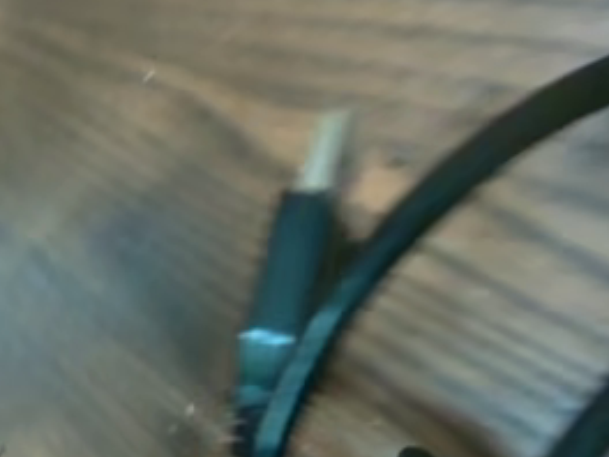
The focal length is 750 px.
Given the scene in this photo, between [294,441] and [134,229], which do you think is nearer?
[294,441]

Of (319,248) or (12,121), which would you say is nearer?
(319,248)

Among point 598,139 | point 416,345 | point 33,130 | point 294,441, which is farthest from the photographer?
point 33,130

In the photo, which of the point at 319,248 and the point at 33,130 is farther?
the point at 33,130

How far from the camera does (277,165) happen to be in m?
0.165

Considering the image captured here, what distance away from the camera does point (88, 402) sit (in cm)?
22.6

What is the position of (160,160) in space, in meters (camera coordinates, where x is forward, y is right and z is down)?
(0.190, -0.037, -0.018)

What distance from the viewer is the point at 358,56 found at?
14.7 cm

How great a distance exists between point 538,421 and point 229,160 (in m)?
0.084

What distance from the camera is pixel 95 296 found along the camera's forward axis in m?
0.216

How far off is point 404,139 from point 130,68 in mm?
86

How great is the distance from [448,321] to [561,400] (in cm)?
2.2

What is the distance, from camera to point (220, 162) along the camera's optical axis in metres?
0.176

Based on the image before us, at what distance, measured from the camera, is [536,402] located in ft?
0.439

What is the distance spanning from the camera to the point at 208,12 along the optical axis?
0.564ft

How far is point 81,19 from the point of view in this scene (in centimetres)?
20.5

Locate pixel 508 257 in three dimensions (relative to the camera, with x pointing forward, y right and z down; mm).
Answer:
(134, 34, 5)

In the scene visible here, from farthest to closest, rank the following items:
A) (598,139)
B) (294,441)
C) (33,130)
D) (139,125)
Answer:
(33,130) > (139,125) > (294,441) > (598,139)

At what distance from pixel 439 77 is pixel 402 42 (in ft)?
0.033

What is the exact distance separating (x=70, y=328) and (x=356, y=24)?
13.7cm

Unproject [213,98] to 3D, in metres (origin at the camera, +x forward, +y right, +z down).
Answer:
(0.175, -0.022, -0.031)

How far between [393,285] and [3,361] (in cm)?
17.3

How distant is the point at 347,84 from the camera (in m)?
0.150
